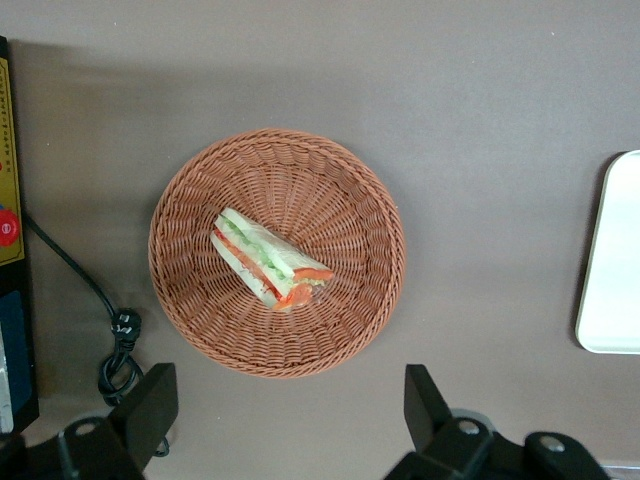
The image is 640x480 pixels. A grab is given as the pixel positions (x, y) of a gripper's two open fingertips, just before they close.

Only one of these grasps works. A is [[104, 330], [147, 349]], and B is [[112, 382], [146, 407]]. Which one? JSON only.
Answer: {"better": "A", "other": "finger_hits_object"}

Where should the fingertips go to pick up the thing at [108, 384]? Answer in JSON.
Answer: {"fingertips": [[102, 348], [142, 354]]}

